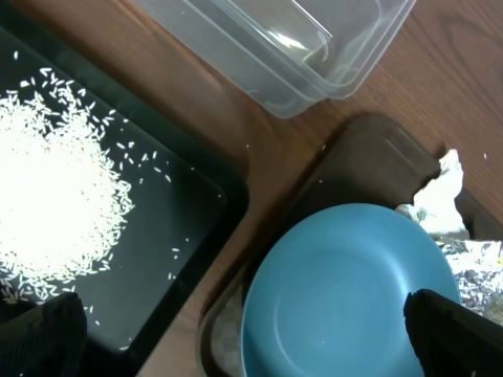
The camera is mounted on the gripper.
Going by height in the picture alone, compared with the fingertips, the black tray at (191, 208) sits higher.
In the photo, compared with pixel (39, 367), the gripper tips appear higher.
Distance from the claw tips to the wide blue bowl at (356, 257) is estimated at 254mm.
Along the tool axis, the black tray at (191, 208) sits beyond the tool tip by 183mm.
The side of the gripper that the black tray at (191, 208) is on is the left.
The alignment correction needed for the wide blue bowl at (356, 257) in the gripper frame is 108mm right and 128mm down.
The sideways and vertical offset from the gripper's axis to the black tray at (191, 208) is 44mm left and 71mm down.
